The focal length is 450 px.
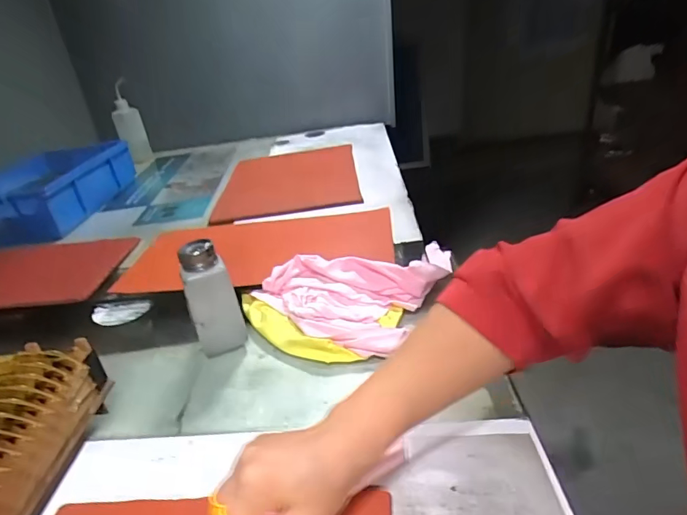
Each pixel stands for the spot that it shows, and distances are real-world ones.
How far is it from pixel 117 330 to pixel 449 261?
0.484 meters

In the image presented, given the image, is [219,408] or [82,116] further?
[82,116]

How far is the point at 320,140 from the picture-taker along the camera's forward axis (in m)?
1.316

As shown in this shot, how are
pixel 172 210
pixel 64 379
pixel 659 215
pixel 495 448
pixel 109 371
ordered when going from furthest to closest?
pixel 172 210, pixel 109 371, pixel 64 379, pixel 495 448, pixel 659 215

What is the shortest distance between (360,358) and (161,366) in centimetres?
23.9

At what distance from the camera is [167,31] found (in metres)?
1.071

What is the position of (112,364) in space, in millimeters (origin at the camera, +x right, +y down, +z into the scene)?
(-280, 130, 524)

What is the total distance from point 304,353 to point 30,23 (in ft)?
4.398

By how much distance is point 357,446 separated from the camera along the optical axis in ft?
0.970

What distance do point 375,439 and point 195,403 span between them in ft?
0.751

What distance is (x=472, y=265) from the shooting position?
35.9cm

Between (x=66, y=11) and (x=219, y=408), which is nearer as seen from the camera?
(x=219, y=408)

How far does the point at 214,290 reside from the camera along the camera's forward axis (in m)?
0.488

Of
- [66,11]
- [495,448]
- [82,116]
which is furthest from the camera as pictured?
[82,116]

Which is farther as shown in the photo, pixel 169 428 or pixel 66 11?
pixel 66 11

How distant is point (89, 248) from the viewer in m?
0.792

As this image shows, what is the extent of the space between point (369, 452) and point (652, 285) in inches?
7.56

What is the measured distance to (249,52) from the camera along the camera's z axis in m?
0.989

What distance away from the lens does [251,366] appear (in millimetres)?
490

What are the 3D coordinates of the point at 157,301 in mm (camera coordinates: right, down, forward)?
(-265, 63, 621)

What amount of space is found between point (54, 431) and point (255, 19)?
76.5cm

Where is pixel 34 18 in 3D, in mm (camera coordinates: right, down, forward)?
(-855, -656, 1248)

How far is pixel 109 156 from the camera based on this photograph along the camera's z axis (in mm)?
1010
